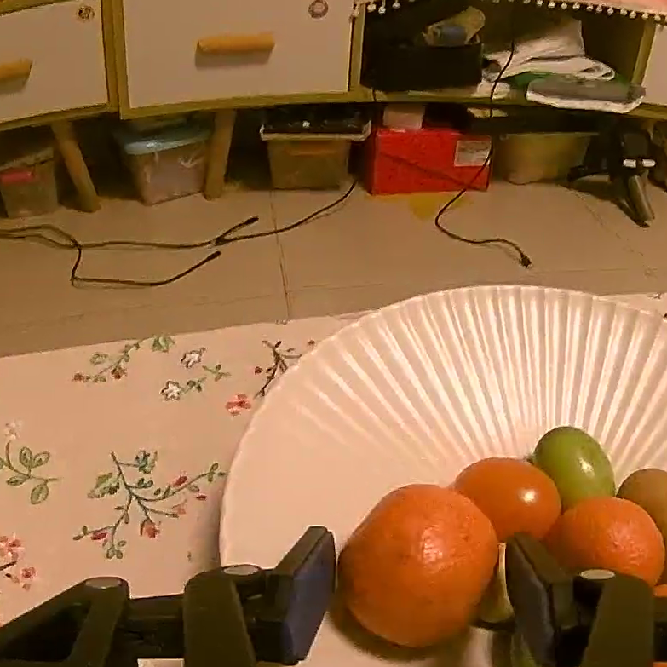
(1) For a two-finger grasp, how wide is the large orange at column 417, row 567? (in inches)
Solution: 1.4 inches
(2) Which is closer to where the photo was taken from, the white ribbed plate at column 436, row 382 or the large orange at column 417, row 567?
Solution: The large orange
